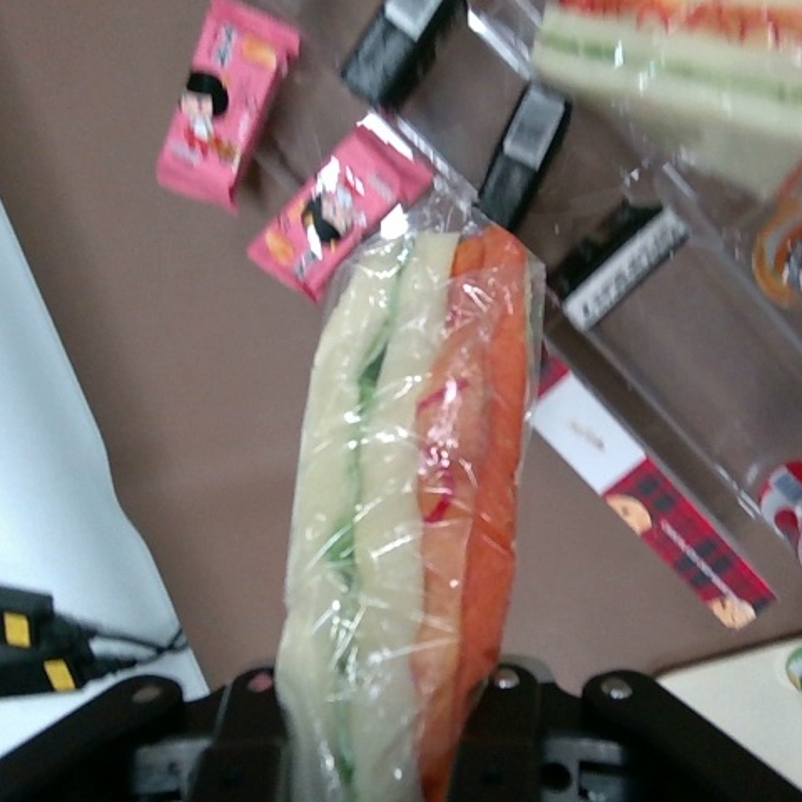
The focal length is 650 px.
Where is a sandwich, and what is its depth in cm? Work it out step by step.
Position in the image: (408, 500)
Edges: (296, 487), (515, 513)
Apparent size = √((515 - 296)² + (513 - 487)²) = 221 px
Physical size ≈ 4.0 cm
Distance from the camera = focal length × physical size / apparent size = 650 × 4.0 / 221 = 11.8 cm
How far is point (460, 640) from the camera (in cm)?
10.0
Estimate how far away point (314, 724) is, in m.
0.096
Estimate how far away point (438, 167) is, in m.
0.447
